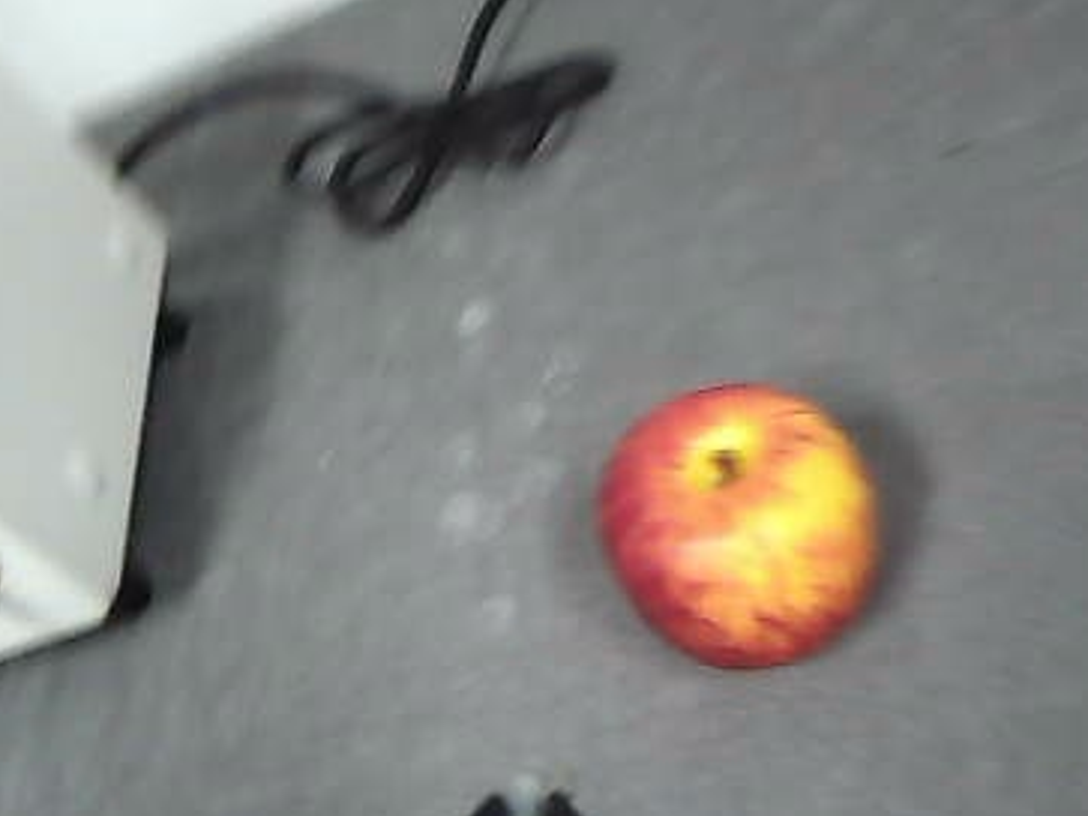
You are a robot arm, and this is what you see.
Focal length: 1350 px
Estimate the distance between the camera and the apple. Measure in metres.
0.352
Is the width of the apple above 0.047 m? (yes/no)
Yes.
